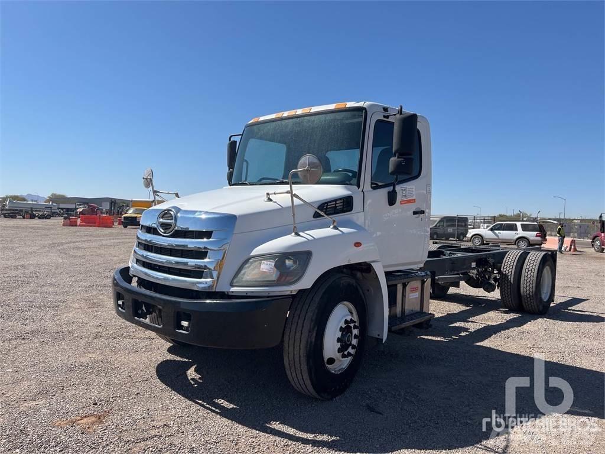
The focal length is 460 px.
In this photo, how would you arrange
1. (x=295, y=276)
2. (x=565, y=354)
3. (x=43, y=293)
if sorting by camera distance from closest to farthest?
(x=295, y=276) → (x=565, y=354) → (x=43, y=293)

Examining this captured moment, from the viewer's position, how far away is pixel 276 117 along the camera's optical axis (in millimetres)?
5301

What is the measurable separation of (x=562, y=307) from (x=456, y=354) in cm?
465

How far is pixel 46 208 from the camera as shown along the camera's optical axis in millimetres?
58719

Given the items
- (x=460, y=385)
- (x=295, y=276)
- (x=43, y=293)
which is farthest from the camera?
(x=43, y=293)

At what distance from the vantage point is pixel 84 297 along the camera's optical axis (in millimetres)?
7977

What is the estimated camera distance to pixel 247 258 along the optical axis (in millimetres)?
3604

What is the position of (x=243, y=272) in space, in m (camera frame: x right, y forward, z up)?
(-0.46, 3.56, -0.35)

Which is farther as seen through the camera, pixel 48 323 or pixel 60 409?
pixel 48 323

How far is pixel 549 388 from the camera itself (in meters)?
4.42

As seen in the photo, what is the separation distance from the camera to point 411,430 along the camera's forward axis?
11.2 ft

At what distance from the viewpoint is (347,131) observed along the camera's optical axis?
4648 mm

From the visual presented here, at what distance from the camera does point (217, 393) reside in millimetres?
4020

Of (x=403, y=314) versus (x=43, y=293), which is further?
(x=43, y=293)

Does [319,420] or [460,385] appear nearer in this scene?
[319,420]

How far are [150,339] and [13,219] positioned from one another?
51.0m

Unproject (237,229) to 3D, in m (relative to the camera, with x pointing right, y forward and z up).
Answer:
(-0.51, 3.64, -0.02)

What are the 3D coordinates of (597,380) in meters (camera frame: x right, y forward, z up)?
(2.98, 4.62, -1.56)

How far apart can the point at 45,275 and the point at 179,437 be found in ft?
28.2

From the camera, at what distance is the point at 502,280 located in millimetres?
8094

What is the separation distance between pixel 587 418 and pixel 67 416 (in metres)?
4.12

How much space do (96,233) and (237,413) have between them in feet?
85.1

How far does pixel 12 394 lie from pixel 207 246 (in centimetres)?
211
